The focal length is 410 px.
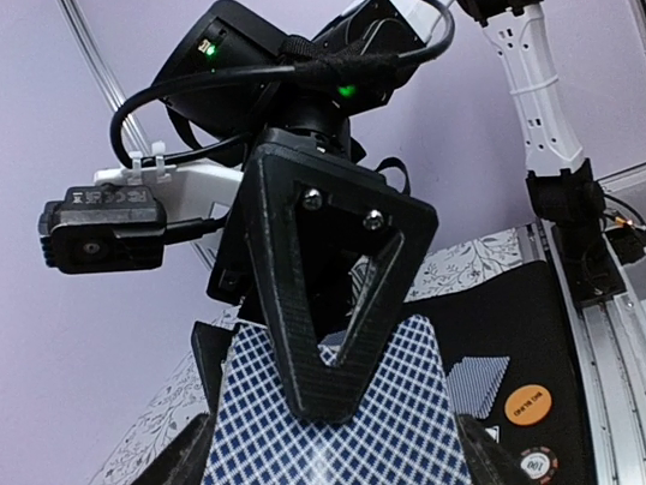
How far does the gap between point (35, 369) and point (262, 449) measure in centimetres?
69.4

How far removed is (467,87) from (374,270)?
23.89 inches

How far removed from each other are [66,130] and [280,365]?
0.86m

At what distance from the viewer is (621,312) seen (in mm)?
372

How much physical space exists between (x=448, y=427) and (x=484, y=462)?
0.62 inches

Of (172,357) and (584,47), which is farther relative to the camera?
(172,357)

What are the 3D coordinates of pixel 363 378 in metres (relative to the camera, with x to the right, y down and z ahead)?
(0.011, 0.037, 0.105)

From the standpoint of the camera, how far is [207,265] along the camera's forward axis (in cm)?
98.6

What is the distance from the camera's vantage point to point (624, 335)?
347 millimetres

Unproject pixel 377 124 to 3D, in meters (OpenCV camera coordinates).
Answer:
(0.098, -0.212, 0.711)

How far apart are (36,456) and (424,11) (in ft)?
2.62

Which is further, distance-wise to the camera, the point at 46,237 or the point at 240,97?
the point at 240,97

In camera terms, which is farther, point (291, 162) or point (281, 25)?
point (281, 25)

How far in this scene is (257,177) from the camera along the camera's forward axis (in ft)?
0.39

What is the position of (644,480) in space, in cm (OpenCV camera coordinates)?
(25.4, 19.4, 21.8)

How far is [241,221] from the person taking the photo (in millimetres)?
151

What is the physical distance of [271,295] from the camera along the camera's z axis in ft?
0.36

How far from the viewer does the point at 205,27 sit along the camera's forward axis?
18.5cm

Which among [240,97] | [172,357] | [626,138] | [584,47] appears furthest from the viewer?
[172,357]

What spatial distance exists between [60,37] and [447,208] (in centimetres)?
93.4

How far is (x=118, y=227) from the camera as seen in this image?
146 mm

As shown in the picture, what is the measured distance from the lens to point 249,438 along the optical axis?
8.7 cm

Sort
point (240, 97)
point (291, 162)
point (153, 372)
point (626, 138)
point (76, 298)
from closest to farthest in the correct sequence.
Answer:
1. point (291, 162)
2. point (240, 97)
3. point (626, 138)
4. point (76, 298)
5. point (153, 372)
